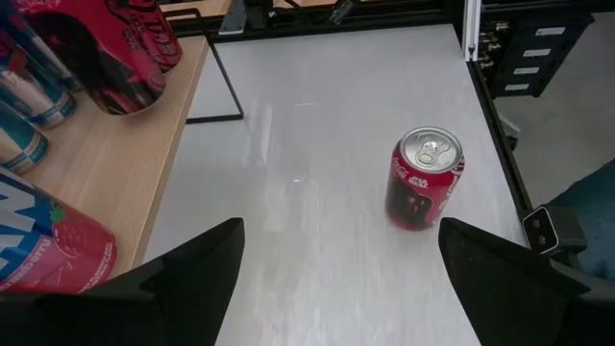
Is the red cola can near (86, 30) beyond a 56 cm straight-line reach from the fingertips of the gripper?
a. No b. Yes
a
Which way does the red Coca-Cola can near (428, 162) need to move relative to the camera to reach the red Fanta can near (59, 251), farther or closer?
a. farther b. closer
b
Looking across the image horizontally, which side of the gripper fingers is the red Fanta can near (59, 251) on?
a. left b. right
a
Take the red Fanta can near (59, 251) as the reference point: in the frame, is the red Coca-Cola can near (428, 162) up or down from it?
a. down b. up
b
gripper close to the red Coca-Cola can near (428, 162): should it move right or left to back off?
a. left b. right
a
